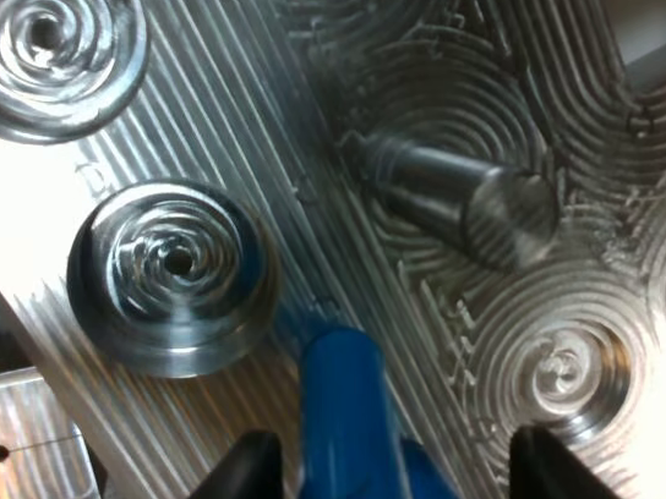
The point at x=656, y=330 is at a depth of 7 in.
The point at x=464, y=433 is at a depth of 7 in.
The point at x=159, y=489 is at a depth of 6 in.
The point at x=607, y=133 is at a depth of 6 in.
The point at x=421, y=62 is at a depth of 6 in.
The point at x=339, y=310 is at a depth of 6 in.
